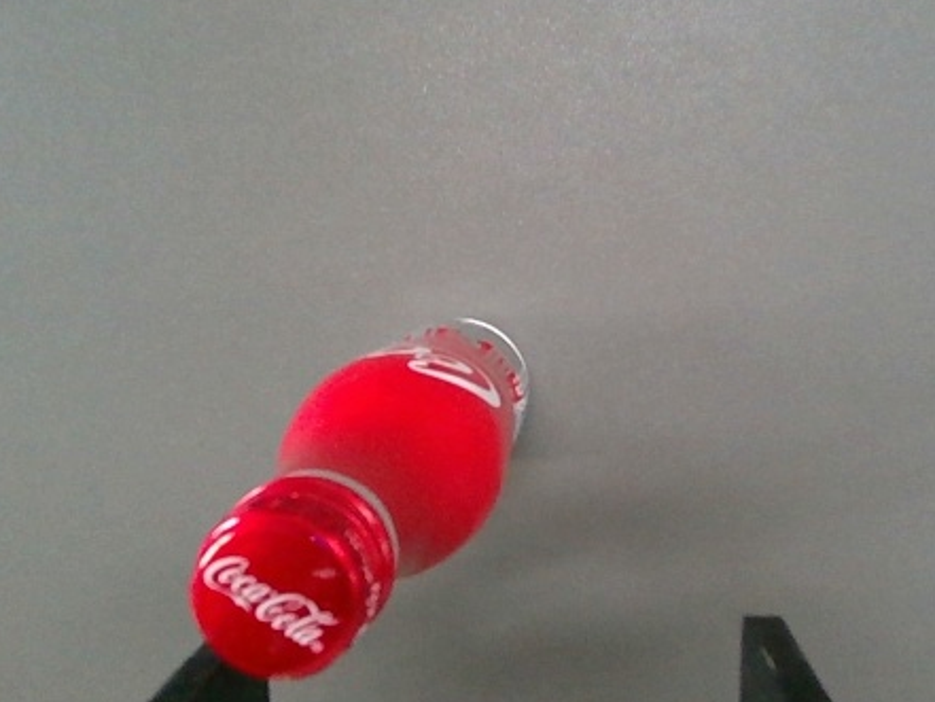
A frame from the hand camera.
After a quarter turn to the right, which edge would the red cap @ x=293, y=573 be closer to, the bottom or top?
top
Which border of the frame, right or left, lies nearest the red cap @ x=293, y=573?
left
